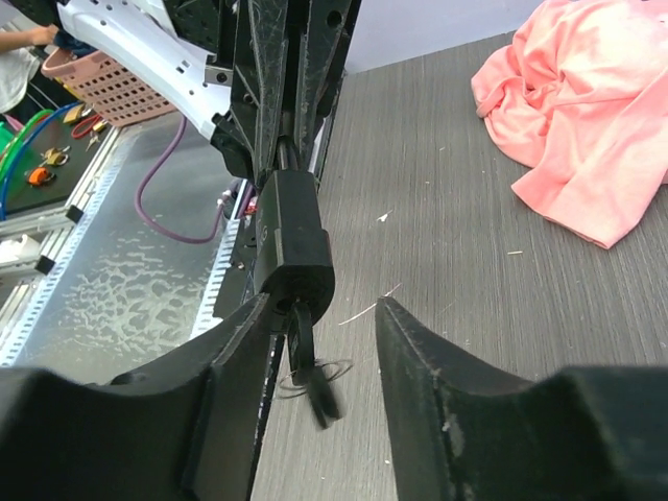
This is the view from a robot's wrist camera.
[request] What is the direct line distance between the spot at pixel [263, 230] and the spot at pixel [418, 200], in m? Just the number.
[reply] 0.365
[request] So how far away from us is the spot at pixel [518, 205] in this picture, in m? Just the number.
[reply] 0.437
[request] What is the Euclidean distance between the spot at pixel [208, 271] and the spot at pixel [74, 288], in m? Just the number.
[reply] 0.276
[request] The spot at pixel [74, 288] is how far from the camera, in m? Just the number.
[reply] 0.672
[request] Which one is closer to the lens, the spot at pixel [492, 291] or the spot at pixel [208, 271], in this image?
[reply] spot at pixel [492, 291]
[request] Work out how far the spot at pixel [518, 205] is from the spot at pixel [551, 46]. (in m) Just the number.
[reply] 0.182
